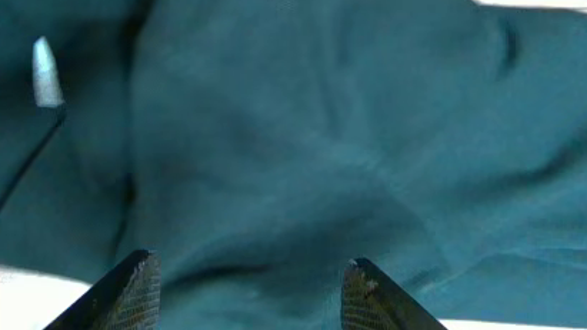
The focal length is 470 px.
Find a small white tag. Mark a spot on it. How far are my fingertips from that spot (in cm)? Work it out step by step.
Where the fingertips would meet: at (250, 275), depth: about 9.5 cm
Small white tag: at (46, 73), depth: about 20.8 cm
Ahead = object depth - fingertip depth = 20.8 - 9.5 = 11.3 cm
Right of the fingertips: about -9.3 cm
Down from the fingertips: about -5.1 cm
Total distance = sqrt(ahead^2 + right^2 + down^2) = sqrt(11.3^2 + (-9.3)^2 + (-5.1)^2) = 15.5 cm
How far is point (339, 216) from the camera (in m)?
0.247
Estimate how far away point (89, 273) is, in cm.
22.9
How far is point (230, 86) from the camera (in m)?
0.221
